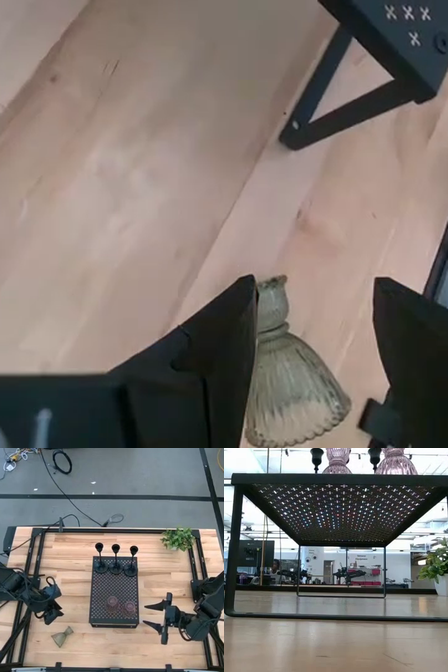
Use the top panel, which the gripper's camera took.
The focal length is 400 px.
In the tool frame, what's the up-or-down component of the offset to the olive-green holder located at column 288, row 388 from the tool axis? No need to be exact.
12cm down
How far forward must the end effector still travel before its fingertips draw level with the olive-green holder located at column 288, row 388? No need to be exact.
10cm
